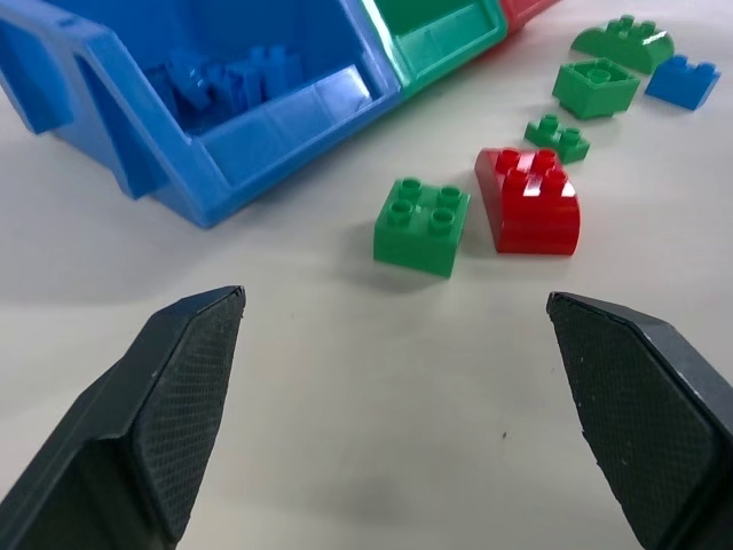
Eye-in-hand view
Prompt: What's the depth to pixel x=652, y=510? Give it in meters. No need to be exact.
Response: 0.07 m.

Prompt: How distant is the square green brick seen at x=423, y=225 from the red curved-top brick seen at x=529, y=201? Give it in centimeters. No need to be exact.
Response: 5 cm.

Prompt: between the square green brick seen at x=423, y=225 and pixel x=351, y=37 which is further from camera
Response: Pixel x=351, y=37.

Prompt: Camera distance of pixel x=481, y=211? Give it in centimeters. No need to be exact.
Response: 20 cm.

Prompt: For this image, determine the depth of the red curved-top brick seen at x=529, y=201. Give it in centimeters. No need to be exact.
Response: 18 cm.

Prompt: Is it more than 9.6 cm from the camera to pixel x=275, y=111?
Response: Yes.

